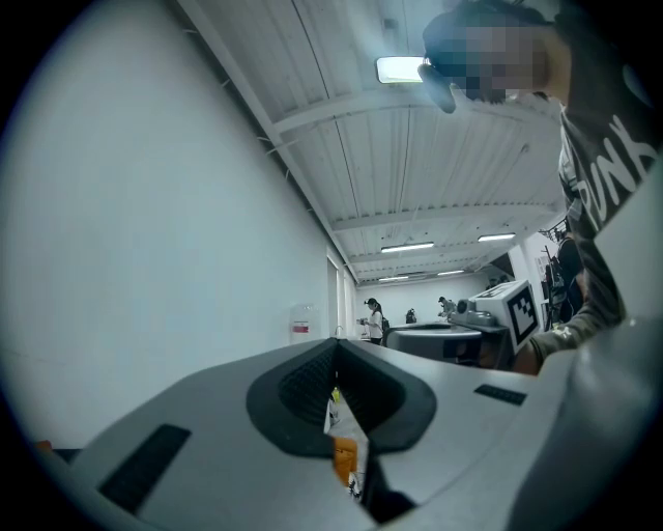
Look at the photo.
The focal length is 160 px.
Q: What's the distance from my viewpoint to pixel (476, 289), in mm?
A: 4395 millimetres
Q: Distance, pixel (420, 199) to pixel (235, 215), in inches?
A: 96.7 inches
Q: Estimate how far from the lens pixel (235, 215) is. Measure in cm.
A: 90.5 centimetres
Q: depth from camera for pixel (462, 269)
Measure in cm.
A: 446.3 centimetres
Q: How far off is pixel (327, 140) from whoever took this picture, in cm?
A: 133.7 centimetres
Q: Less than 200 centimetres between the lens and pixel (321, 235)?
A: nope
